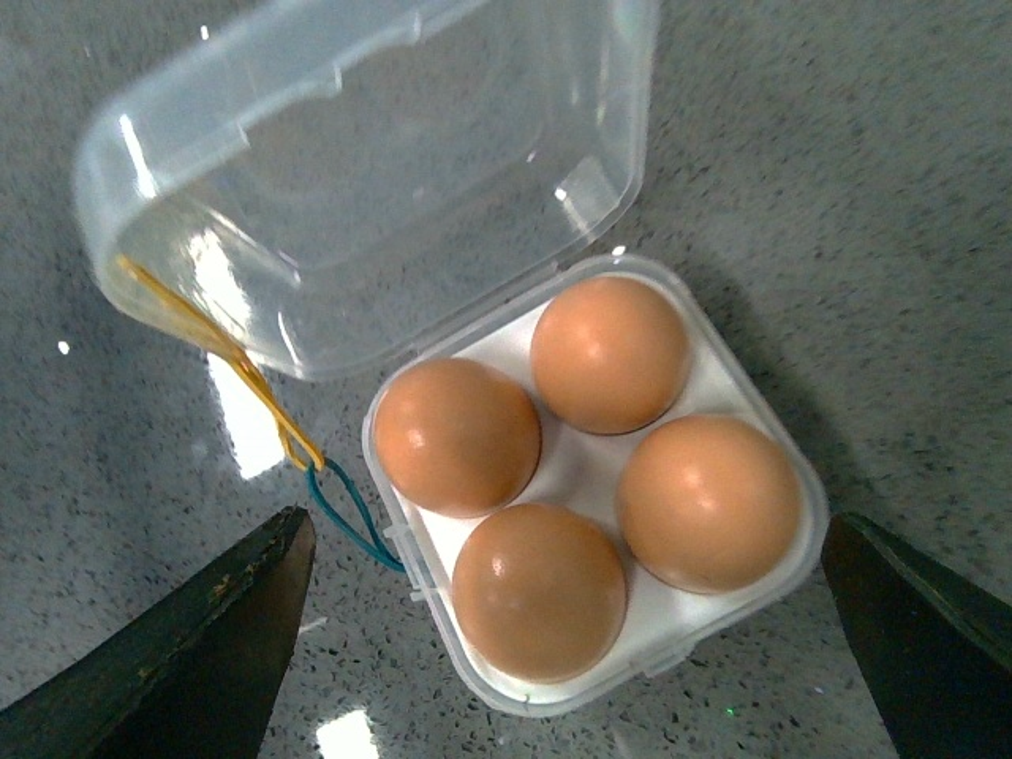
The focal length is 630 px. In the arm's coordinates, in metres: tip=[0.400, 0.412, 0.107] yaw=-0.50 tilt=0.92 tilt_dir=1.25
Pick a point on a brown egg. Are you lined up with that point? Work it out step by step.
Brown egg: at (541, 590)
Spot straight below the gripper: (582, 557)
Error right in the image ≈ -0.009 m
Error up in the image ≈ -0.007 m
Image right, in the arm's axes = (cos(yaw), sin(yaw)) = (cos(-0.50), sin(-0.50)) = (0.878, -0.479)
Image up, in the arm's axes = (-sin(yaw), cos(yaw)) = (0.479, 0.878)
Move = error right × image right + error up × image up = -0.009 × (0.878, -0.479) + (-0.007) × (0.479, 0.878) = (-0.011, -0.002) m
Goal = tip + move = (0.400, 0.412) + (-0.011, -0.002) = (0.389, 0.410) m
Distance to move = √((-0.011)² + (-0.002)²) = 0.011 m
Lined up (within 0.02 m)? 0.011 < 0.02, so yes
